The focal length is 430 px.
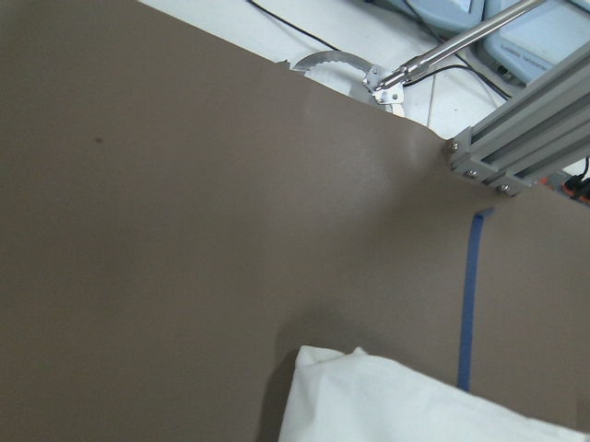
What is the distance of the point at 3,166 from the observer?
24.1cm

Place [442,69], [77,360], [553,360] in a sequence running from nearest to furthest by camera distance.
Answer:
[77,360] < [553,360] < [442,69]

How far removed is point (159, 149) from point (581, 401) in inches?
14.07

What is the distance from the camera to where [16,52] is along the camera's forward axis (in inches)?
10.40

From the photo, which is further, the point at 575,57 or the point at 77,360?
the point at 575,57

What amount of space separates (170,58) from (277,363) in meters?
0.218

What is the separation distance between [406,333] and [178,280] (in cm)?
15.5

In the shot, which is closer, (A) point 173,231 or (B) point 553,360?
(A) point 173,231

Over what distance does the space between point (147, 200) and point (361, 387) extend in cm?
16.8

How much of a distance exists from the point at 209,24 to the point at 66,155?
0.264 metres

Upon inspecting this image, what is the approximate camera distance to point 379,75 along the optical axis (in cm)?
48.4

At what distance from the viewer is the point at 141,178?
265mm

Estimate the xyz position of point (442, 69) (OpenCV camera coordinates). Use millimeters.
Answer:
(187, -197, 548)

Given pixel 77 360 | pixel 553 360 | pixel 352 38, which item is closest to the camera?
pixel 77 360

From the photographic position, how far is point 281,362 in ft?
0.850

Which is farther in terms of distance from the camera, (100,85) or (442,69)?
(442,69)

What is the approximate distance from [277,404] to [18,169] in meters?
0.201

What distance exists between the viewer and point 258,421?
0.245 meters

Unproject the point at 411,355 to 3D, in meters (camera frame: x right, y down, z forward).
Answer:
(0.078, 0.089, 0.289)

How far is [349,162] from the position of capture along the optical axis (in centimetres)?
32.2

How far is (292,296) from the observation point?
27.3 centimetres

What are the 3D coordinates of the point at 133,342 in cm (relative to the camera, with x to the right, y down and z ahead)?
(-8.9, 6.5, 23.4)

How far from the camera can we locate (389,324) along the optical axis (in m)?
0.290
